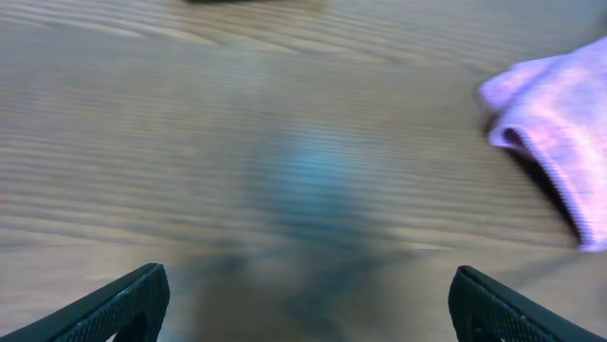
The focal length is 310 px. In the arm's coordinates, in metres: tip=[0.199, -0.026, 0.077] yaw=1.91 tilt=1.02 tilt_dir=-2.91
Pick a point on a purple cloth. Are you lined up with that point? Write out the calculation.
Purple cloth: at (546, 96)
Where the gripper would land if lowered straight down: (275, 315)
Gap right in the image ≈ 0.216 m
Gap up in the image ≈ 0.171 m
Image right, in the arm's axes = (cos(yaw), sin(yaw)) = (cos(1.91), sin(1.91)) = (-0.333, 0.943)
Image up, in the arm's axes = (-sin(yaw), cos(yaw)) = (-0.943, -0.333)
Move = gap right × image right + gap up × image up = 0.216 × (-0.333, 0.943) + 0.171 × (-0.943, -0.333) = (-0.233, 0.147) m
Target = tip + move = (0.199, -0.026) + (-0.233, 0.147) = (-0.034, 0.121) m
Length of the move = √((-0.233)² + 0.147²) = 0.275 m
Lined up (within 0.02 m)? 0.275 ≥ 0.02, so no
